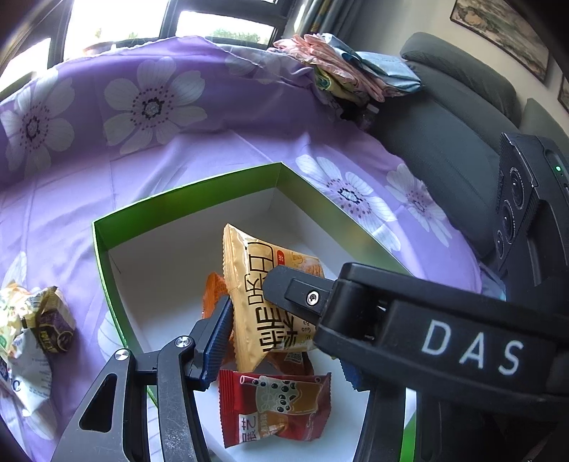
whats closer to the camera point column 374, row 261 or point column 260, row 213 point column 374, row 261
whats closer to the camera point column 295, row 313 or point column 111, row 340 point column 295, row 313
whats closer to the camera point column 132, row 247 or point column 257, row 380 point column 257, row 380
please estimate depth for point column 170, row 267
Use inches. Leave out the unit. 7.5
